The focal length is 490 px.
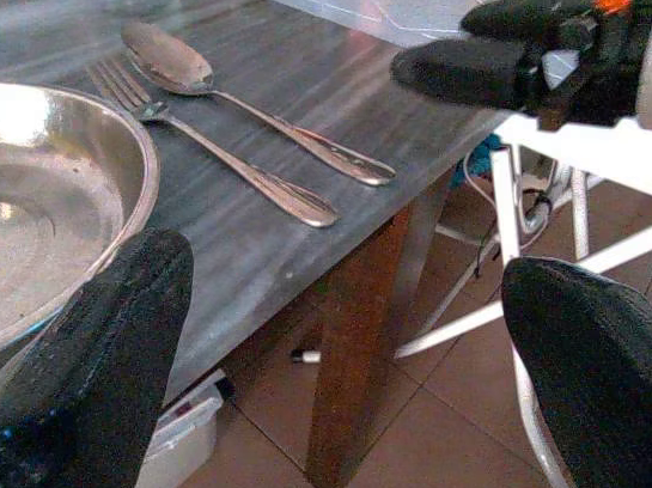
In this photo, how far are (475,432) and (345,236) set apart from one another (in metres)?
0.858

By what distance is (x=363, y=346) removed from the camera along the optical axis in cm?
46.6

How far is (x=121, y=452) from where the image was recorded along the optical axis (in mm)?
71

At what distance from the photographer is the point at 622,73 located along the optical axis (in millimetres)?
167

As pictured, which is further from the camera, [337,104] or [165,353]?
[337,104]

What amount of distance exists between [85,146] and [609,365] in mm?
218

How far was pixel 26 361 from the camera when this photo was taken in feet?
0.203

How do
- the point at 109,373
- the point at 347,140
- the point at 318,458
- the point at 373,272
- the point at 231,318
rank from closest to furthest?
the point at 109,373 < the point at 231,318 < the point at 347,140 < the point at 373,272 < the point at 318,458

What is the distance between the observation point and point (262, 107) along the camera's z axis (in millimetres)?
288

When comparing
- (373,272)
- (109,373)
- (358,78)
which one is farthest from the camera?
(373,272)

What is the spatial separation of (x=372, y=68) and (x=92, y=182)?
21.3 cm

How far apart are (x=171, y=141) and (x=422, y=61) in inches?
5.20

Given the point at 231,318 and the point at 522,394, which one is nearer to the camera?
the point at 231,318

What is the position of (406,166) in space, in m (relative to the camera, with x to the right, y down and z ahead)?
(0.042, -0.040, 0.253)

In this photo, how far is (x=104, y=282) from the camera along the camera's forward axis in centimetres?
7.5

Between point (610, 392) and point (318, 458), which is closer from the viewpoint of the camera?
point (610, 392)

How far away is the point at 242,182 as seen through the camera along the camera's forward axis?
23.1 cm

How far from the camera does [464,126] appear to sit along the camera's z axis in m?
0.290

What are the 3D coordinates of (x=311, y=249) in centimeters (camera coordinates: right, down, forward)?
(-0.6, 0.2, 20.4)

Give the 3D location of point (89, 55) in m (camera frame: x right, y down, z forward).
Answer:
(-0.161, -0.128, 0.321)

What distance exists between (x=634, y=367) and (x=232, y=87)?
283 mm

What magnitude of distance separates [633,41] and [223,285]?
16.7 centimetres

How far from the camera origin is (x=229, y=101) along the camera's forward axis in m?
0.290
